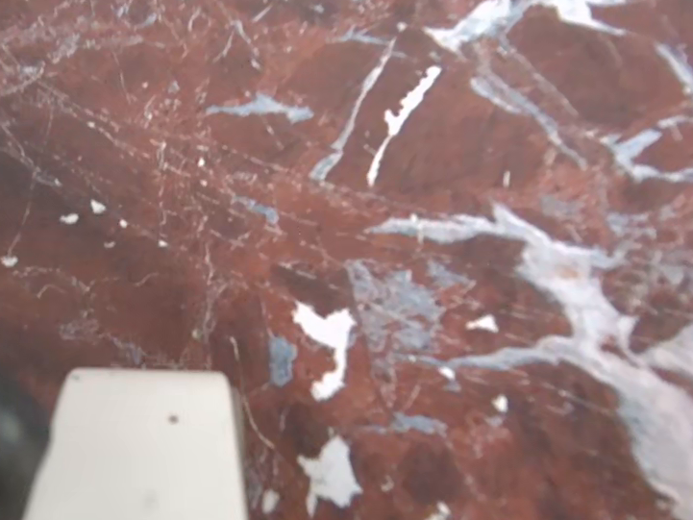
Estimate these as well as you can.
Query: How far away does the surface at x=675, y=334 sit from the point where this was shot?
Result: 0.137 m
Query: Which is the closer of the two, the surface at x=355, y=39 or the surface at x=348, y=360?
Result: the surface at x=348, y=360
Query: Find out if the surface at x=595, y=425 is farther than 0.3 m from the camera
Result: no
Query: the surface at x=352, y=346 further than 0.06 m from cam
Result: yes
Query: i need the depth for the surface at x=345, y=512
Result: 0.111 m
